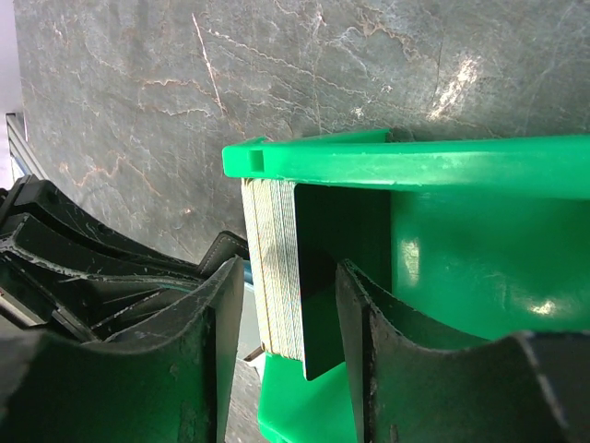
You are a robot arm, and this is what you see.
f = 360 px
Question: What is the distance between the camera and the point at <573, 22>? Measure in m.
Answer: 0.114

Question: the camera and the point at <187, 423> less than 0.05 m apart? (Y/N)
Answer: N

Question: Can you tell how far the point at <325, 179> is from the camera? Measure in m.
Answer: 0.102

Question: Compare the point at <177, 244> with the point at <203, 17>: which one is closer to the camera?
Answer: point at <203, 17>

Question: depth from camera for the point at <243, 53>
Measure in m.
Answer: 0.210

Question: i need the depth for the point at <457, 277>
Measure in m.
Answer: 0.156

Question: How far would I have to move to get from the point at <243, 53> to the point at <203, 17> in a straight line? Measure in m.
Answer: 0.043

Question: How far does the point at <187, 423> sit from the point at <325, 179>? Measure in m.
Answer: 0.068

